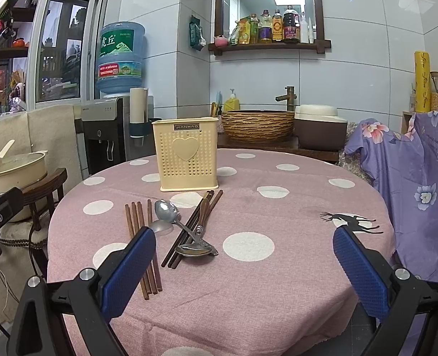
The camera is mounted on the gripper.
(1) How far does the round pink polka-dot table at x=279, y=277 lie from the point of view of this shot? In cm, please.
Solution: About 23.1 cm
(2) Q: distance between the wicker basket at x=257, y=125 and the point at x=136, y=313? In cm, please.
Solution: About 88.4 cm
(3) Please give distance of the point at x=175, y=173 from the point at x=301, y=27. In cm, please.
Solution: About 112.9 cm
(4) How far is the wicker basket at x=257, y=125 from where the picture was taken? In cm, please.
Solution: About 94.5 cm
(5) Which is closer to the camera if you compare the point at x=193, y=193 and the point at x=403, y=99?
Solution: The point at x=193, y=193
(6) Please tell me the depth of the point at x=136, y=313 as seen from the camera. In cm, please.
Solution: About 18.5 cm
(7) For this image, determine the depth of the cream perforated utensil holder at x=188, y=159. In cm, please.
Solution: About 47.3 cm
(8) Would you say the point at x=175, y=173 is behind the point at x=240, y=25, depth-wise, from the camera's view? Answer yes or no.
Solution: No
